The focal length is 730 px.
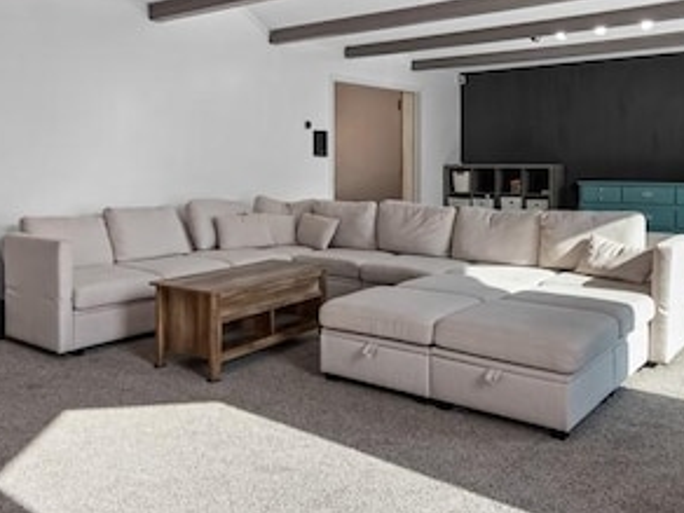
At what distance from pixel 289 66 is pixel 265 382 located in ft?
14.5

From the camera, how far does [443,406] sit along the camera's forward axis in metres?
3.65

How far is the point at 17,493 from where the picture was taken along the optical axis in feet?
8.80

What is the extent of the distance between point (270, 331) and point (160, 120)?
2418mm

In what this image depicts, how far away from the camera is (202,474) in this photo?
9.43 feet

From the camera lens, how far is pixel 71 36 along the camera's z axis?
5.38m

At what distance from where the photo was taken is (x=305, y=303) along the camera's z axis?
5136 mm

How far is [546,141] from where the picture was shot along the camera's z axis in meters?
9.66

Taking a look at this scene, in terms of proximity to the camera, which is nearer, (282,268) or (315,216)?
(282,268)

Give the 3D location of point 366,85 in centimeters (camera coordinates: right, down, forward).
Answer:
(29, -206, 864)

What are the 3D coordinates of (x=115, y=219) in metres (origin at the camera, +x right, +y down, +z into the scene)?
(-1.70, -0.29, 5.42)

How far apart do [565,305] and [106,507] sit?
241cm

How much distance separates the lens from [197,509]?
2.60m

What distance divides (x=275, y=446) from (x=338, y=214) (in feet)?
11.5

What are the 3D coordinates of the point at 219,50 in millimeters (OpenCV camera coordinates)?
(-1159, -1940, 6672)

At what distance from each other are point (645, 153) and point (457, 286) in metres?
5.70

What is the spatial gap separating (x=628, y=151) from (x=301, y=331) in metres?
6.01

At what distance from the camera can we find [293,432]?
3312 millimetres

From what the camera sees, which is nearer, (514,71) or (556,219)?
(556,219)

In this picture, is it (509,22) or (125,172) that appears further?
(509,22)

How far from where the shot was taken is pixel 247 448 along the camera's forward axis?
313 centimetres

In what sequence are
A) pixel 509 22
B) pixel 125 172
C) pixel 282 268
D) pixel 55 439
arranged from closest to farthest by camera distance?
pixel 55 439, pixel 282 268, pixel 125 172, pixel 509 22

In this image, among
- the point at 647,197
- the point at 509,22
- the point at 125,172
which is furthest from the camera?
the point at 647,197
